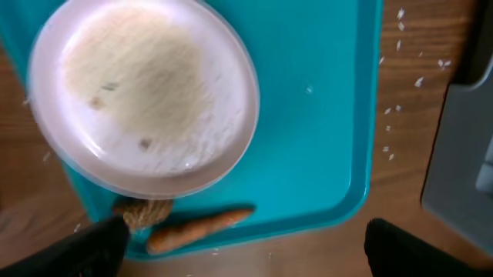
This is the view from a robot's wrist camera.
Find the offset of the orange carrot located at (x=170, y=238) from the fingertip point, expressed in the gripper frame.
Answer: left by 84 mm / down by 147 mm / forward by 128 mm
